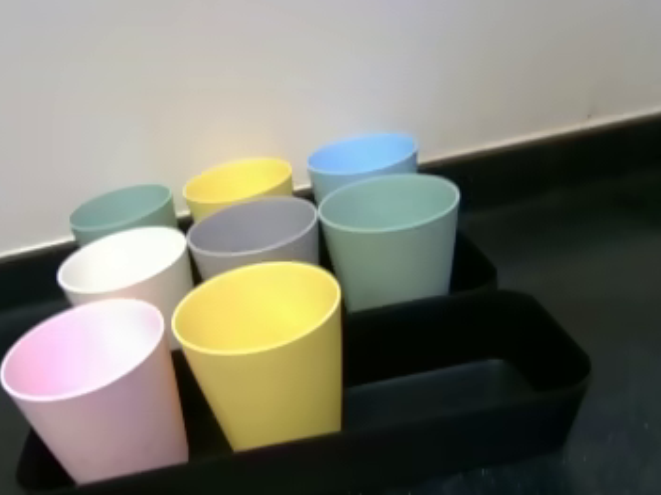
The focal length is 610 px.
Query: For someone standing behind the camera and looking the same way, is the white cup at x=121, y=266 to their right or left?
Result: Left.
Query: To tow the white cup at x=121, y=266 over to the yellow cup at x=255, y=322, which way should the robot drag it, left or right?
Result: Right.
Query: Is there more horizontal room between the black tray at x=432, y=373 and the left edge of the photo than between it and the right edge?
Result: Yes.
